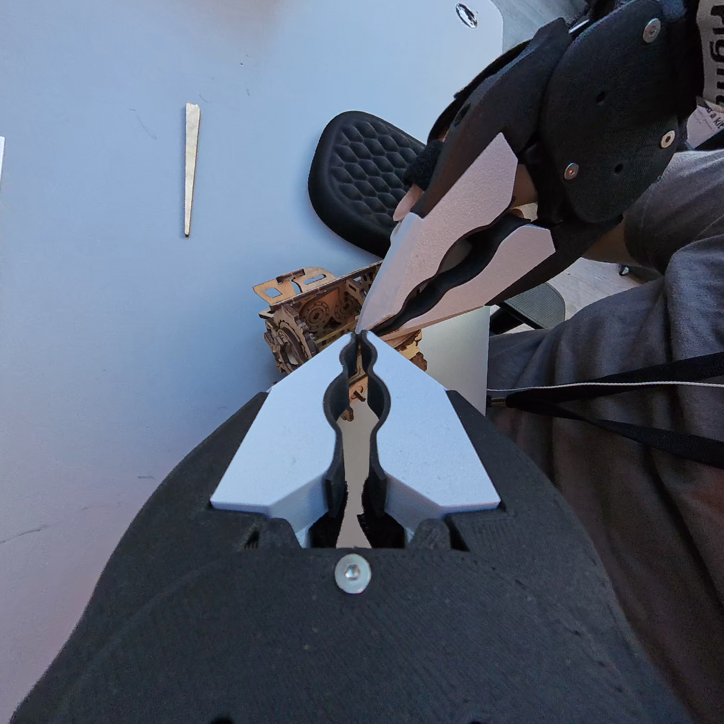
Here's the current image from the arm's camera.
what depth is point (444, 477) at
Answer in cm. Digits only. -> 7.0
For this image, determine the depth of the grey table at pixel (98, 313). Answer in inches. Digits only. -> 6.8
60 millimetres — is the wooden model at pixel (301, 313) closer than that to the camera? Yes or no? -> no
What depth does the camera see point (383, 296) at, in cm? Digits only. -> 14.7
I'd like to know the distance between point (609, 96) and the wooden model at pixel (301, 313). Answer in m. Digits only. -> 0.150
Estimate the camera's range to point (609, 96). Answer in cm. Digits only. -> 11.3
